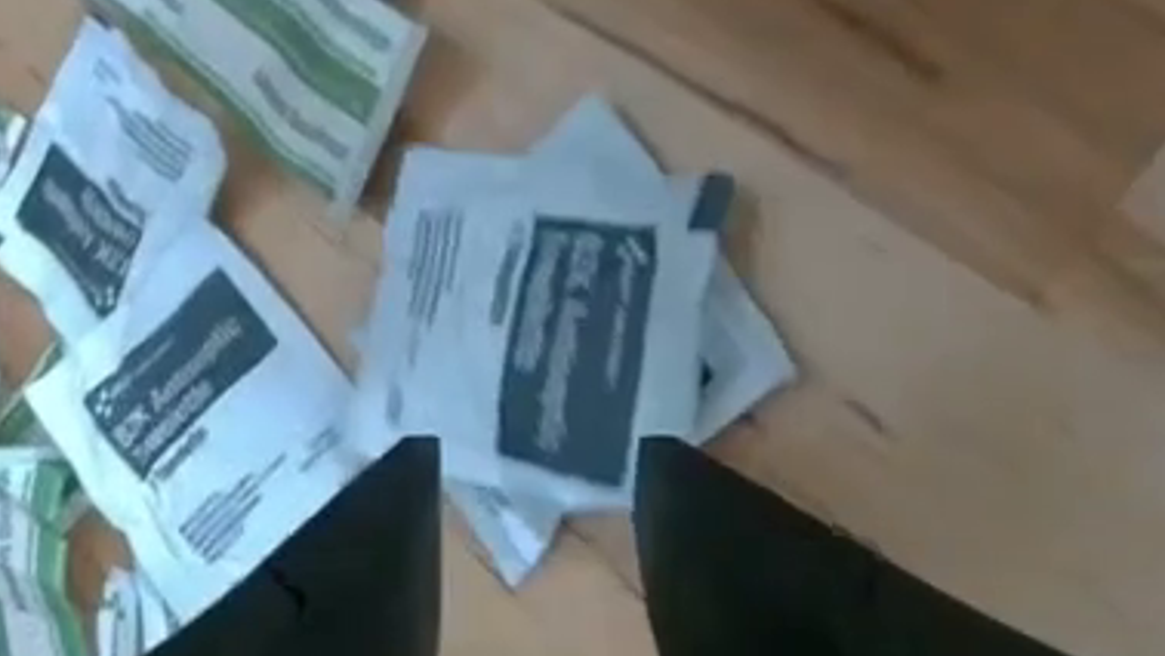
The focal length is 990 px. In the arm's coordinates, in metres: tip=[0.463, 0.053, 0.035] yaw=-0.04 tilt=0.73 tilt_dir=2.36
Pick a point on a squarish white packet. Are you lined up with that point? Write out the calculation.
Squarish white packet: pixel (553, 340)
Where the gripper would land if it went straight down: (674, 459)
Error right in the image: about -0.018 m
Error up in the image: about 0.018 m
Image right, in the arm's axes = (cos(yaw), sin(yaw)) = (cos(-0.04), sin(-0.04)) = (0.999, -0.040)
Image up, in the arm's axes = (-sin(yaw), cos(yaw)) = (0.040, 0.999)
Move = error right * image right + error up * image up = -0.018 * (0.999, -0.040) + 0.018 * (0.040, 0.999) = (-0.017, 0.019) m
Target = tip + move = (0.463, 0.053) + (-0.017, 0.019) = (0.446, 0.072) m
Length of the move = sqrt((-0.017)^2 + 0.019^2) = 0.025 m
Lined up (within 0.02 m)? 0.025 >= 0.02, so no
